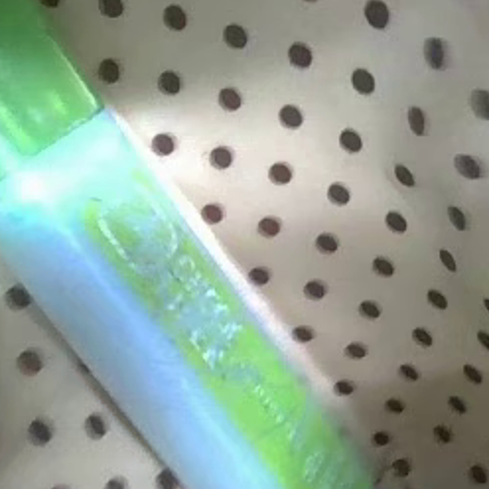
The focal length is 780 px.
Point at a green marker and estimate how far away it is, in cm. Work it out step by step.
Position in the image: (103, 255)
Opposite edges: (41, 306), (174, 201)
Span in pixels = sqrt((174 - 41)^2 + (306 - 201)^2) = 169 px
Actual span: about 2.3 cm
Distance = focal length * actual span / span in pixels = 780 * 2.3 / 169 = 10.6 cm
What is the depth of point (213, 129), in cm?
11.7
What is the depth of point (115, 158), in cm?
9.9
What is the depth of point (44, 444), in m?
0.11
